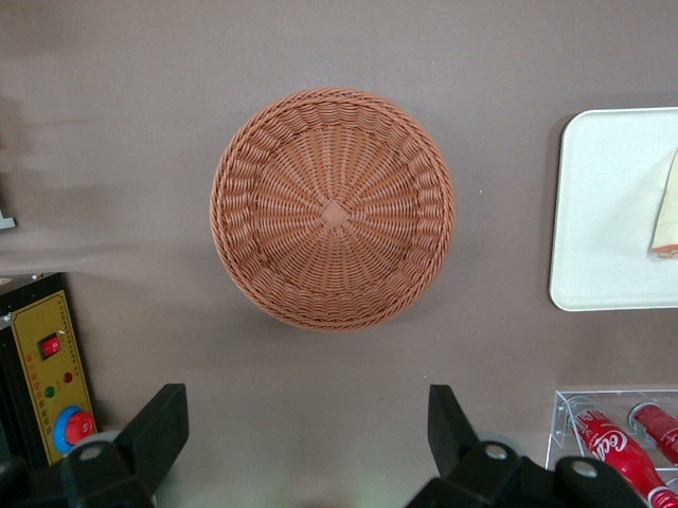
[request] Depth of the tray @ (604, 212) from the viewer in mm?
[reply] The camera is 542 mm from the tray @ (604, 212).
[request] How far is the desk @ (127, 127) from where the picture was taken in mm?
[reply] The desk @ (127, 127) sits about 523 mm away.
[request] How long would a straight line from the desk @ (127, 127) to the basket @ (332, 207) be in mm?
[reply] Approximately 281 mm.
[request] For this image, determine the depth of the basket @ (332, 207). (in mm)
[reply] 534 mm or so.
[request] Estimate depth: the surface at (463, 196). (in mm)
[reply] 541 mm or so.
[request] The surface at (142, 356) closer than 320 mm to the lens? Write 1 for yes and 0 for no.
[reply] 0
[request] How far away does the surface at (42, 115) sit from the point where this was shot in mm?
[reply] Approximately 520 mm.
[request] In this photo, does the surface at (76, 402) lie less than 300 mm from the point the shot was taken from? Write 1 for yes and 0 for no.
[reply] 0
